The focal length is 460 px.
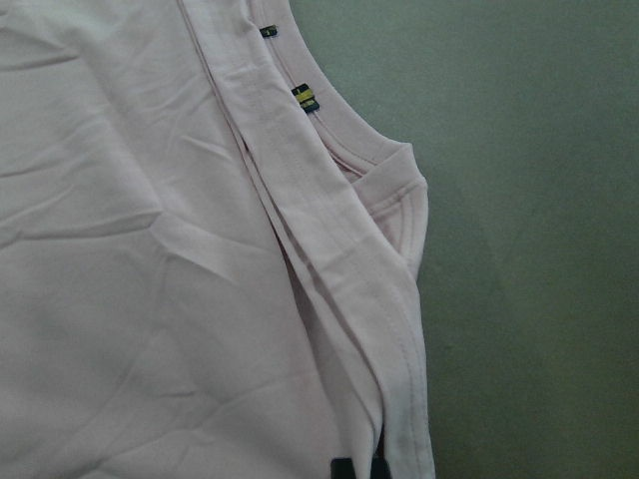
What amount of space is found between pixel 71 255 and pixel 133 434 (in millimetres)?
85

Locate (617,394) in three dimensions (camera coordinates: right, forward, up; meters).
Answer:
(0.123, 0.191, -0.065)

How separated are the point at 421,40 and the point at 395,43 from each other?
14 mm

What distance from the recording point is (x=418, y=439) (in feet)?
0.499

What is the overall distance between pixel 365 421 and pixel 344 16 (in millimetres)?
215

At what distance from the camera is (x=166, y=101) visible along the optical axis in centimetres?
23.6

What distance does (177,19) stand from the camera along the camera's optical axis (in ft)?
0.819

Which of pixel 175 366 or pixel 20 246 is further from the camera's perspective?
pixel 20 246

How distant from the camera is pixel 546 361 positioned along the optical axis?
196mm

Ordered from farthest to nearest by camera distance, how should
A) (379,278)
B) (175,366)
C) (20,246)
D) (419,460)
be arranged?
(20,246) > (175,366) > (379,278) > (419,460)

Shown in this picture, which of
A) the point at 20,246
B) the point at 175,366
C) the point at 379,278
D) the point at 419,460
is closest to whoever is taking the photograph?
the point at 419,460

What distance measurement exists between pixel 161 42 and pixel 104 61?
32mm

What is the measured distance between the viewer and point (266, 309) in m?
0.194

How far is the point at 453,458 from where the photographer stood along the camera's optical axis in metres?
0.185

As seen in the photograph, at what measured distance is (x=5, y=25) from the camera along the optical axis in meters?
0.256

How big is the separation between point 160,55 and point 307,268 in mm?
150

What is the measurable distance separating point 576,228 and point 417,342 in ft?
0.364

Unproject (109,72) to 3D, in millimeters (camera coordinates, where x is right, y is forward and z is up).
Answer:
(-113, 247, 89)

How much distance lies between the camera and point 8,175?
8.97 inches

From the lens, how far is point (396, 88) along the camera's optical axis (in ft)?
0.799

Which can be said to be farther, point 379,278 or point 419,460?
point 379,278

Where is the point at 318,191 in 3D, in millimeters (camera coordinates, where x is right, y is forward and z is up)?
(-1, 198, 20)

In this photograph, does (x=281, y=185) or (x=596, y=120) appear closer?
(x=281, y=185)
